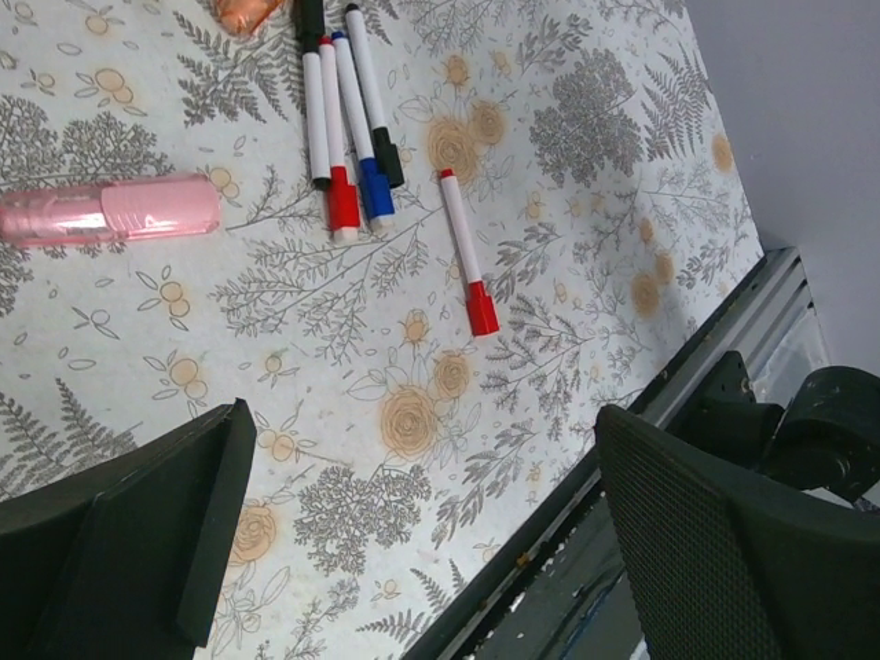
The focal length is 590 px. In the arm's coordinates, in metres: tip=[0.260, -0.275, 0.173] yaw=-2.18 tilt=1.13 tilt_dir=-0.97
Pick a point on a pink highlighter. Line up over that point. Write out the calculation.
Pink highlighter: at (157, 206)
Spot straight below the gripper: (214, 412)
Error right in the image ≈ -0.035 m
Error up in the image ≈ 0.087 m
Image right, in the arm's axes = (cos(yaw), sin(yaw)) = (cos(-2.18), sin(-2.18)) = (-0.572, -0.820)
Image up, in the arm's axes = (-sin(yaw), cos(yaw)) = (0.820, -0.572)
Move = error right × image right + error up × image up = -0.035 × (-0.572, -0.820) + 0.087 × (0.820, -0.572) = (0.091, -0.021) m
Target = tip + move = (0.260, -0.275) + (0.091, -0.021) = (0.351, -0.296) m
Length of the move = √(0.091² + (-0.021)²) = 0.093 m
Lined up before moving (within 0.02 m)? 0.093 ≥ 0.02, so no
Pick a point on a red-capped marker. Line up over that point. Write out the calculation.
Red-capped marker: at (480, 305)
Spot straight below the gripper: (214, 412)
Error right in the image ≈ 0.156 m
Error up in the image ≈ 0.067 m
Image right, in the arm's axes = (cos(yaw), sin(yaw)) = (cos(-2.18), sin(-2.18)) = (-0.572, -0.820)
Image up, in the arm's axes = (-sin(yaw), cos(yaw)) = (0.820, -0.572)
Move = error right × image right + error up × image up = 0.156 × (-0.572, -0.820) + 0.067 × (0.820, -0.572) = (-0.034, -0.166) m
Target = tip + move = (0.260, -0.275) + (-0.034, -0.166) = (0.226, -0.441) m
Length of the move = √((-0.034)² + (-0.166)²) = 0.169 m
Lined up before moving (within 0.02 m)? 0.169 ≥ 0.02, so no
